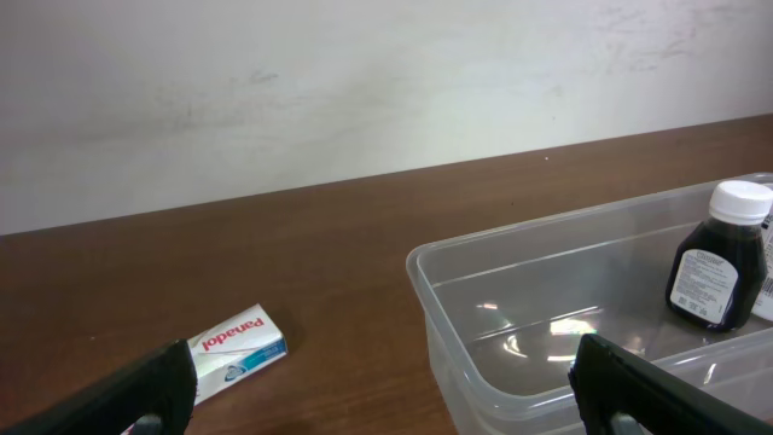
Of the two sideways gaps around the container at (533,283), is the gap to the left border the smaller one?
no
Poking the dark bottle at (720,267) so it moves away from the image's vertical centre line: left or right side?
left
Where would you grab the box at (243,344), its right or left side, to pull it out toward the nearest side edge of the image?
left
